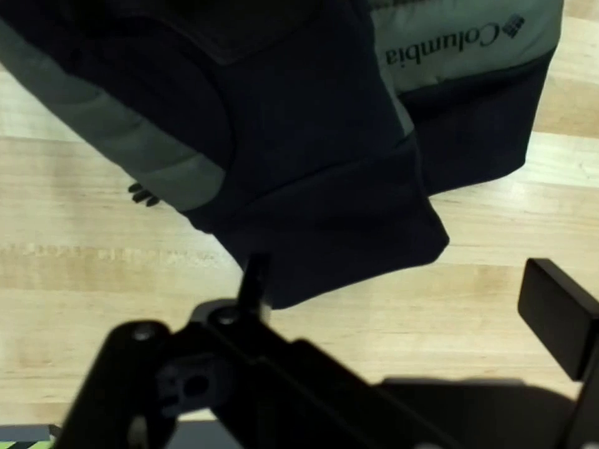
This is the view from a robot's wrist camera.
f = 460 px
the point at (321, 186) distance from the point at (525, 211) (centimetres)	14.0
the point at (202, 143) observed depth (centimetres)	16.6
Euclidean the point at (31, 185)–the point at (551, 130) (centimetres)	25.5
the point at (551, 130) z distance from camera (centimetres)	23.2
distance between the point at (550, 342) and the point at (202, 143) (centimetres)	13.3
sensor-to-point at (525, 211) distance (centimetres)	25.4
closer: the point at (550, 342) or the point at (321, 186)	point at (550, 342)
